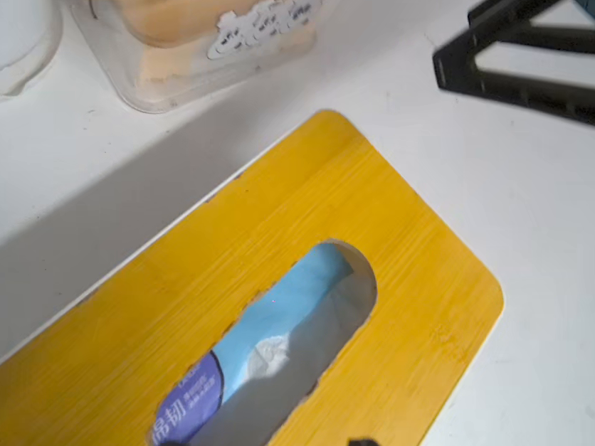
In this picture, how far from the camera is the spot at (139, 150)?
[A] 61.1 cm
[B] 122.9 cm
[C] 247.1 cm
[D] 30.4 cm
D

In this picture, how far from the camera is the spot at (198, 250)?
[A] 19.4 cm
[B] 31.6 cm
A

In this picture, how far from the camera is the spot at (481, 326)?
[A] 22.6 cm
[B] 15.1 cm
A

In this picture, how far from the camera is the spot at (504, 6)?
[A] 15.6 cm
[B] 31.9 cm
A

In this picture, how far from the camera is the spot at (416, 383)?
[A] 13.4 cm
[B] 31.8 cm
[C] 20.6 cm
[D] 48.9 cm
C

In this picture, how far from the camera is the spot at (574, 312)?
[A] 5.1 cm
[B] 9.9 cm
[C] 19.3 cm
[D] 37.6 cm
D

